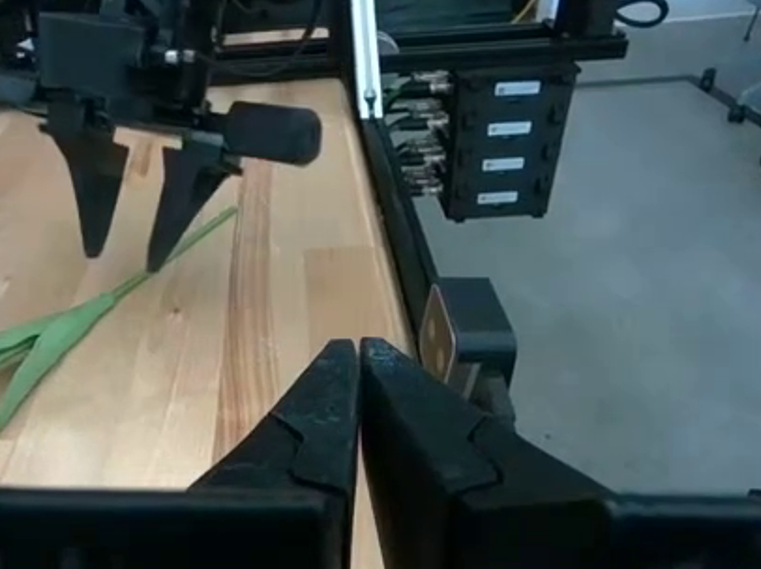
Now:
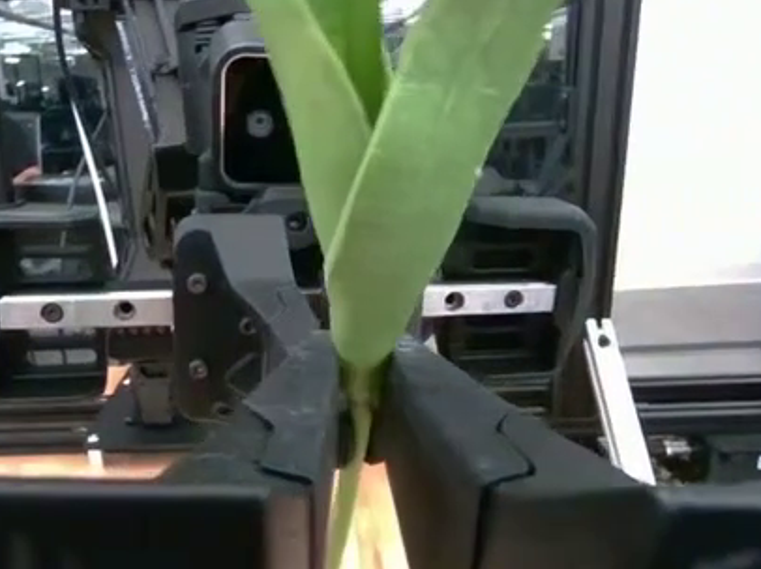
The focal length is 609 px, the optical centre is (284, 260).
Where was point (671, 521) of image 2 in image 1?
on the gripper
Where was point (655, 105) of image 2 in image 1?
out of view
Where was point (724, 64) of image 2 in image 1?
out of view
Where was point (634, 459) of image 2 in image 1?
[368, 73]
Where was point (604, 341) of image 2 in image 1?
out of view
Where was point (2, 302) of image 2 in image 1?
moved
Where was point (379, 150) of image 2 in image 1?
out of view
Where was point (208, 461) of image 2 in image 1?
on the gripper
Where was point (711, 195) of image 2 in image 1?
out of view
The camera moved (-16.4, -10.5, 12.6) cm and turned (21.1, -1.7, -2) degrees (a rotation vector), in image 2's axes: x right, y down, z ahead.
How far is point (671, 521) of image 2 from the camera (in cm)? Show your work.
Match in image 1: it moves with the camera, so can't triangulate
Depth by eye: about 3.5 cm
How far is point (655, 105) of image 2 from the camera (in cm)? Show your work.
Match in image 1: out of view, so can't triangulate
Depth by eye: about 271.8 cm
